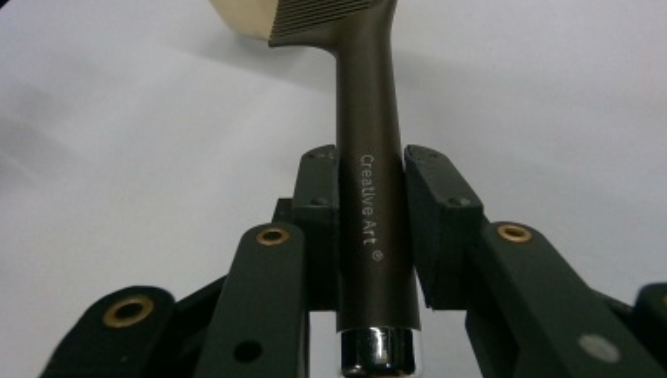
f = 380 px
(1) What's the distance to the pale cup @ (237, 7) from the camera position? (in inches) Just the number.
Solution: 10.1
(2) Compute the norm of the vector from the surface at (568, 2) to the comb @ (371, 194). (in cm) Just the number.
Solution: 21.6
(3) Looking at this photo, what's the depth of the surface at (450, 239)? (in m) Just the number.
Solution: 0.073
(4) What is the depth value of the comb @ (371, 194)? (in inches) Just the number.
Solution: 3.5
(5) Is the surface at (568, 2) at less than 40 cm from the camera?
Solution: yes
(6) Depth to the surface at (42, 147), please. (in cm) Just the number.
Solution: 31.7
